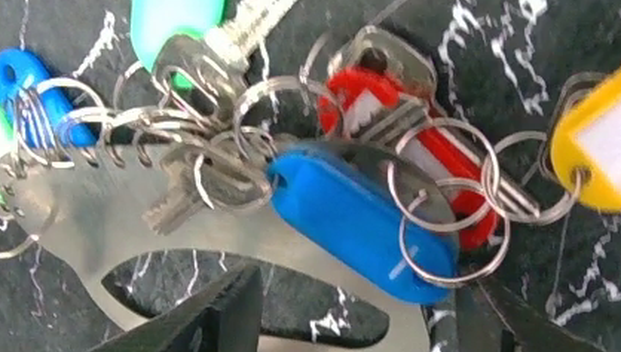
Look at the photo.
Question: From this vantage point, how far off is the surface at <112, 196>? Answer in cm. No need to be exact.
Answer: approx. 20 centimetres

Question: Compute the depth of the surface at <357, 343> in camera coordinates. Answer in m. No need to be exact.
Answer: approx. 0.18 metres

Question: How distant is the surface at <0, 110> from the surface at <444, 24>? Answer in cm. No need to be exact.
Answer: approx. 15 centimetres

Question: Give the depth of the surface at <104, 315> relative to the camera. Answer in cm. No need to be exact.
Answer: approx. 24 centimetres

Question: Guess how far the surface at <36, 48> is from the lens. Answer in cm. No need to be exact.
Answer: approx. 19 centimetres

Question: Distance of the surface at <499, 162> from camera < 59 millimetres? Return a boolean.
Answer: false

